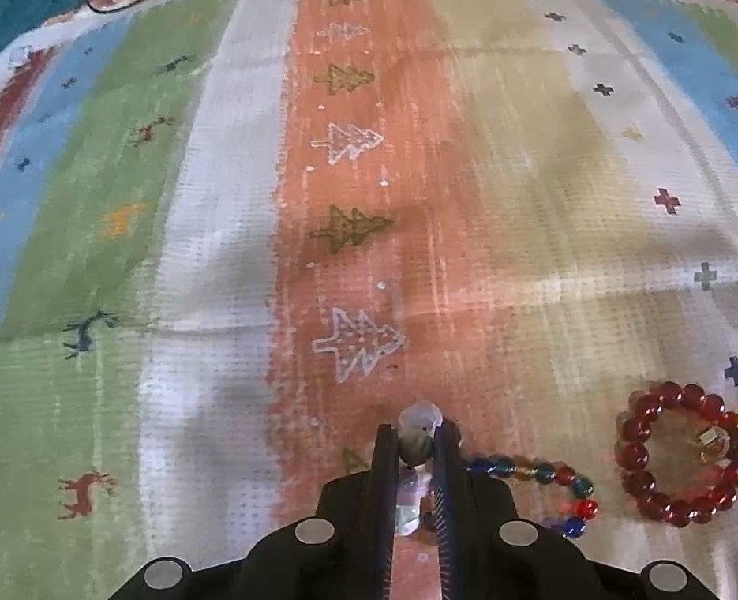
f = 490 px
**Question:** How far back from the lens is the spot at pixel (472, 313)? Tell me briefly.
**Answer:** 8.9 in.

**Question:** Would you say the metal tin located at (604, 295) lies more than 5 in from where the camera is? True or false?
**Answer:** This photo doesn't show any metal tin.

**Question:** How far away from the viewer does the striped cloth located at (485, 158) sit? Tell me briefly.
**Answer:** I'd say 10.8 in.

